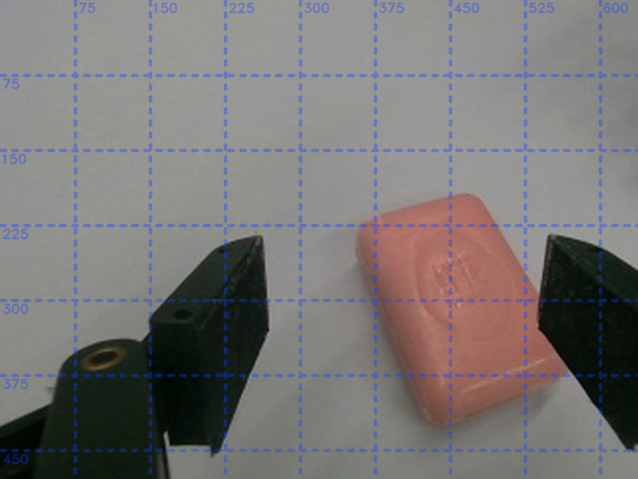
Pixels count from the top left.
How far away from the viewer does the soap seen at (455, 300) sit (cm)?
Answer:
14.1 cm
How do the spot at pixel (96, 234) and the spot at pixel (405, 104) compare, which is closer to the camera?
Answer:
The spot at pixel (96, 234)
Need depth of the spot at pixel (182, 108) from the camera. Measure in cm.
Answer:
23.3 cm
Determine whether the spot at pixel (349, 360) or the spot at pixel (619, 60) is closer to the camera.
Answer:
The spot at pixel (349, 360)
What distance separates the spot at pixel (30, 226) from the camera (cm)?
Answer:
19.7 cm
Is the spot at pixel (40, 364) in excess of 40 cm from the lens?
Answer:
No
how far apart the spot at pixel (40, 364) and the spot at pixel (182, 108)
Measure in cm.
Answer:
13.5 cm
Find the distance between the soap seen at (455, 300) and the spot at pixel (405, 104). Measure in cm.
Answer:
12.9 cm
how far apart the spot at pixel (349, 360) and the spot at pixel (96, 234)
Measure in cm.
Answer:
12.1 cm
